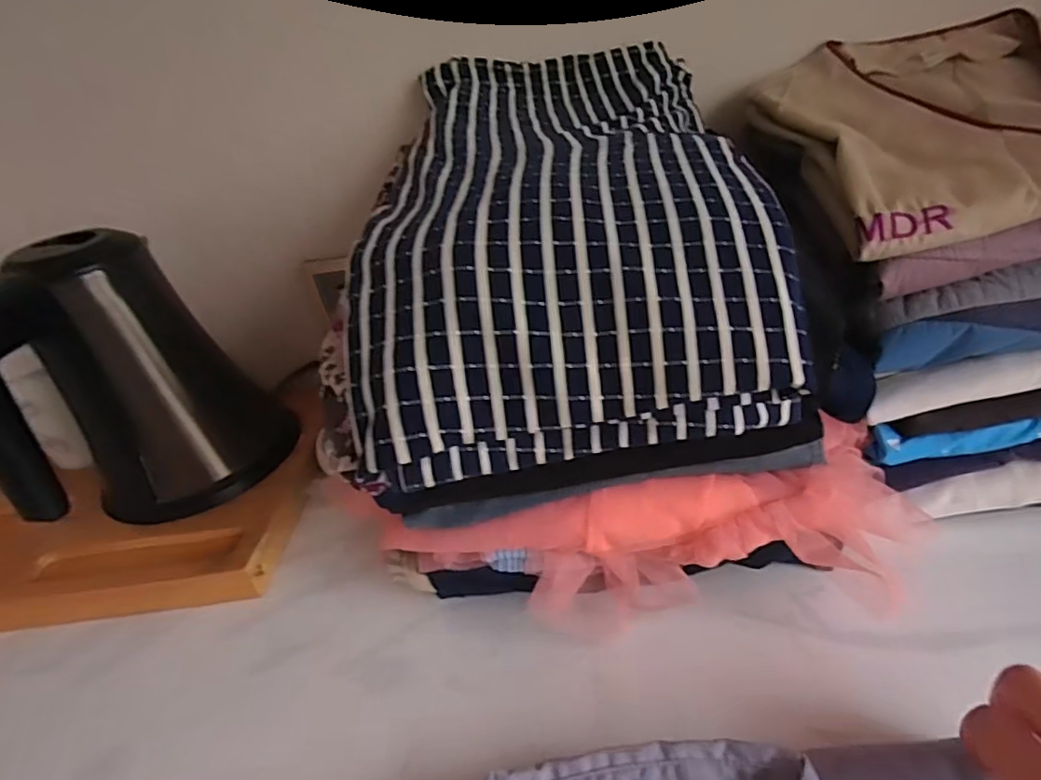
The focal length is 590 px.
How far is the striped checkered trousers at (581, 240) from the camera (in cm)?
34.6
